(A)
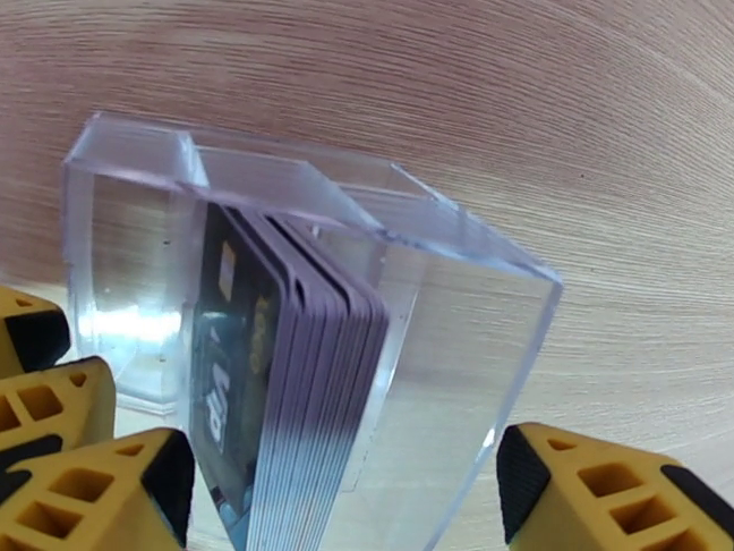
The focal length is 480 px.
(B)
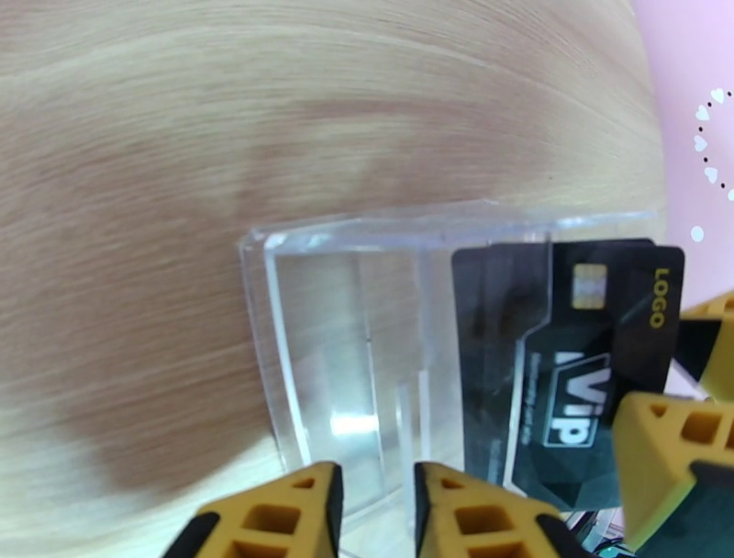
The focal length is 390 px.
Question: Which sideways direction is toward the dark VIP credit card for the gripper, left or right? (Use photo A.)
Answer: Left.

